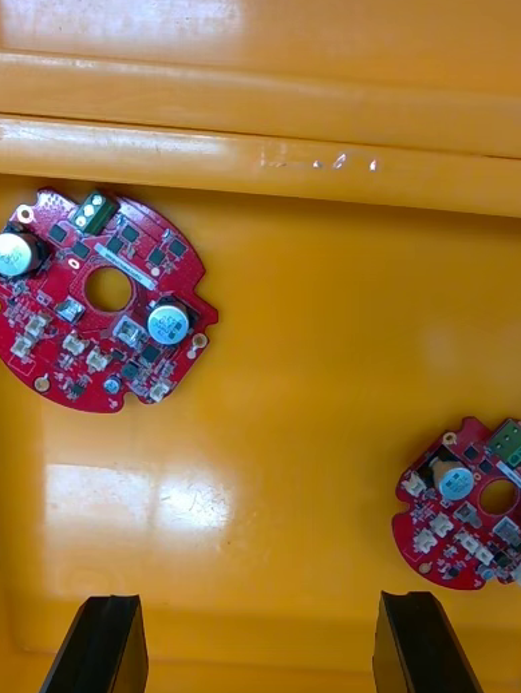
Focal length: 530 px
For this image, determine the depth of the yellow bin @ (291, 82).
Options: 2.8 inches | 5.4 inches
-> 5.4 inches
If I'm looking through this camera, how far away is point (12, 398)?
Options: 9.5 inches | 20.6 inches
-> 9.5 inches
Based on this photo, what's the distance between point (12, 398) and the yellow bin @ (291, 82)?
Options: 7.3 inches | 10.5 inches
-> 7.3 inches
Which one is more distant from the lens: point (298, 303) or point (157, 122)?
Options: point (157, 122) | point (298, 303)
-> point (298, 303)
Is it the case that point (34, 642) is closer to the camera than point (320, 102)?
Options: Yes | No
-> No
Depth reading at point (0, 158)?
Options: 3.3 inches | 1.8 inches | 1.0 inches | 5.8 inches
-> 5.8 inches
